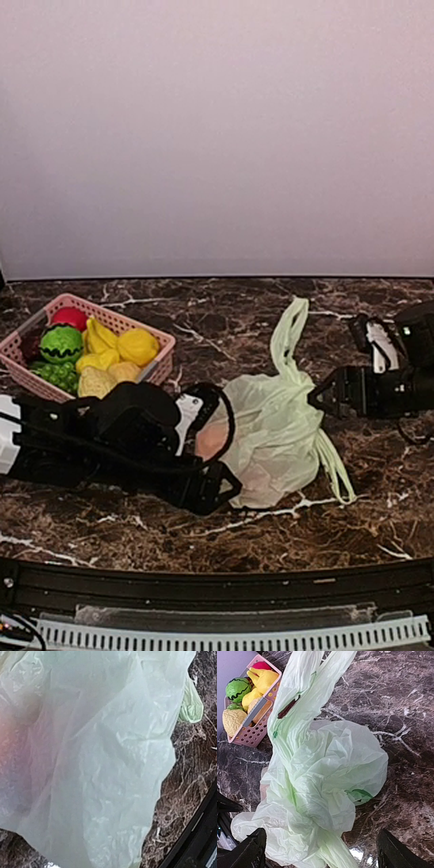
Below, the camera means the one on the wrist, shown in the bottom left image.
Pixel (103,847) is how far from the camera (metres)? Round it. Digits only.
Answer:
0.09
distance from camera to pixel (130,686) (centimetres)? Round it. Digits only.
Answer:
8
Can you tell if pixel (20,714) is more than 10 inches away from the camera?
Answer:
Nope
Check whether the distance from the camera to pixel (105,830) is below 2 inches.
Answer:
Nope
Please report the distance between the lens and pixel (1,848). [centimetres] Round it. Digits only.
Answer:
17
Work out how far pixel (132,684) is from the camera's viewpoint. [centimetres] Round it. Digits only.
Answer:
9
